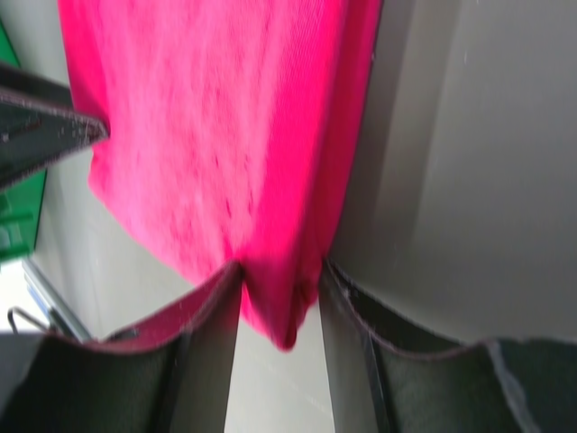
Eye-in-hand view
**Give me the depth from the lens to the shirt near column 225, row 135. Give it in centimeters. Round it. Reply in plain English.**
I'd say 14 centimeters.

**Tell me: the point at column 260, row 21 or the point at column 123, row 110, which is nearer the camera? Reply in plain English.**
The point at column 260, row 21, it seems.

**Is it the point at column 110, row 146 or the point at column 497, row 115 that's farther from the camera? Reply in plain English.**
The point at column 110, row 146.

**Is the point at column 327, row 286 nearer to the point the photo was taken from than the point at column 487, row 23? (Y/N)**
N

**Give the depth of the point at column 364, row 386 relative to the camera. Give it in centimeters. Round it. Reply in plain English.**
I'd estimate 7 centimeters.

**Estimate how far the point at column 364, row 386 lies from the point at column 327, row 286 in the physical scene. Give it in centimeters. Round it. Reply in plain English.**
That's roughly 5 centimeters.

